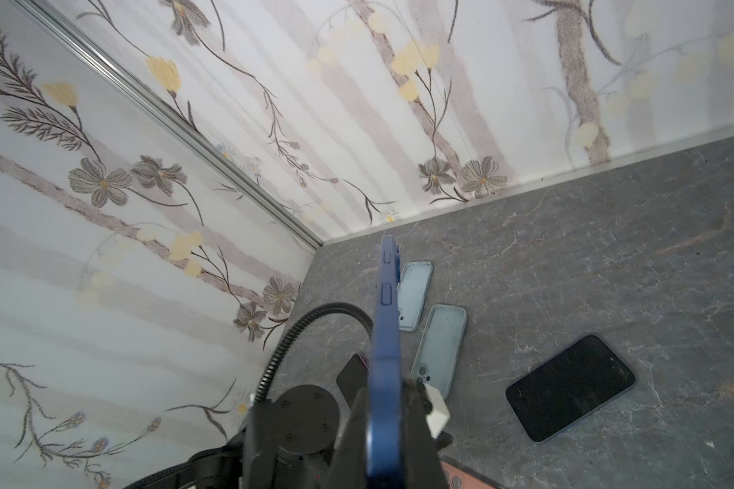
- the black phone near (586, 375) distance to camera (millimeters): 382
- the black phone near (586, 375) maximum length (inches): 5.7
